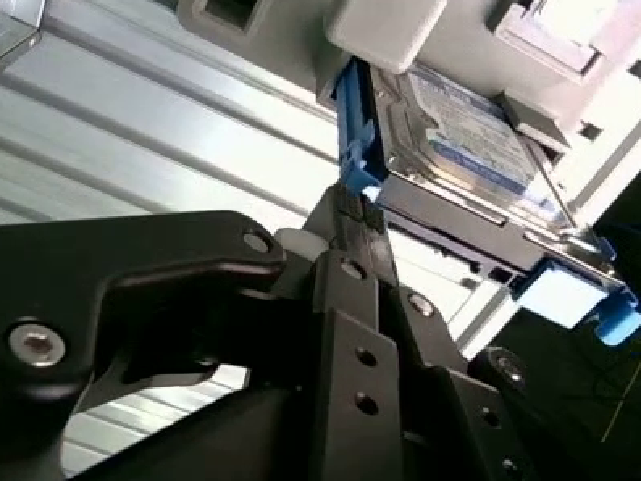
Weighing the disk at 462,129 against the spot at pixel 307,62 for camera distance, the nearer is the disk at 462,129.
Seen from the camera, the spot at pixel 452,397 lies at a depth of 96 millimeters.
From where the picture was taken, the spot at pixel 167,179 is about 382 millimeters away.
